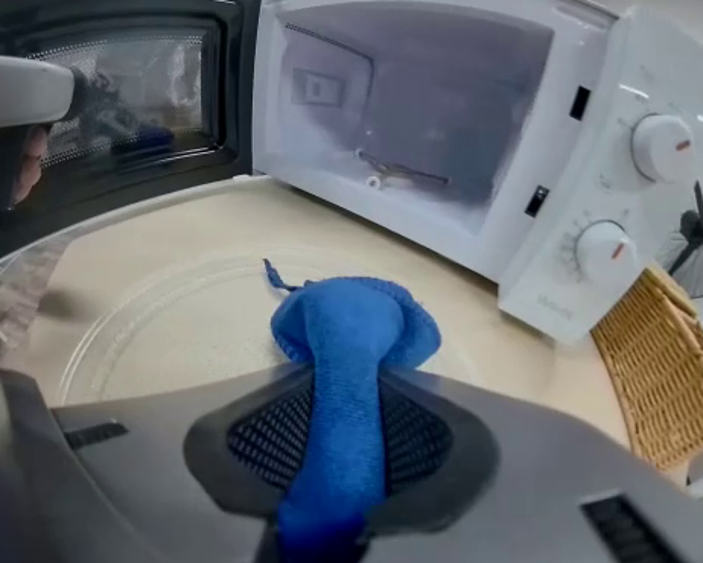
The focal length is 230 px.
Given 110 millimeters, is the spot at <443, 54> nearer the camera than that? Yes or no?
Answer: no
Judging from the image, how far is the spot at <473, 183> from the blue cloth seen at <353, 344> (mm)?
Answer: 343
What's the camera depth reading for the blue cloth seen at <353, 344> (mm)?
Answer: 104
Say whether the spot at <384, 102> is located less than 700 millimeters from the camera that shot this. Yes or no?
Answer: yes
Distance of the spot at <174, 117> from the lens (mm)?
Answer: 178
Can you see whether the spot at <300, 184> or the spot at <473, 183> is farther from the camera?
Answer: spot at <473, 183>
